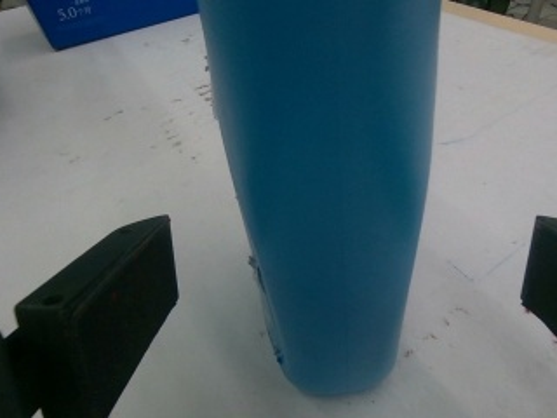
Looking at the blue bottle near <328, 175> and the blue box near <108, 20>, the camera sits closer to the blue bottle.
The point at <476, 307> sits 17.0 cm from the camera.
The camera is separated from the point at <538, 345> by 15.3 cm.
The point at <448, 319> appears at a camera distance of 16.9 cm.
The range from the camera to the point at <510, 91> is 28.5 cm.
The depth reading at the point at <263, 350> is 17.8 cm.
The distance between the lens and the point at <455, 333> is 16.4 cm.
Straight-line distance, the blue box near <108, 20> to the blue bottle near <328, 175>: 52.9 cm.
